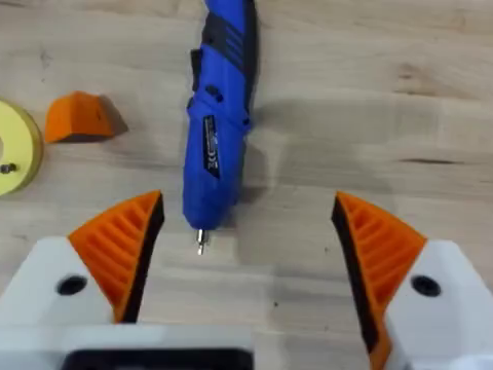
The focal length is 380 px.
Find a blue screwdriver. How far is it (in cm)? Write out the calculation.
Pixel: (219, 114)
Opposite edges: (188, 124), (249, 128)
Span in the image = sqrt((249 - 188)^2 + (128 - 124)^2) = 61 px
Actual span: about 5.2 cm
Distance = focal length * actual span / span in the image = 380 * 5.2 / 61 = 32.4 cm
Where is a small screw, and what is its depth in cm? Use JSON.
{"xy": [4, 167], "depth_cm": 32.7}
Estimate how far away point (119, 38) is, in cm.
34.2
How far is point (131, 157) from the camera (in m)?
0.35
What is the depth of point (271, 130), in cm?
35.1
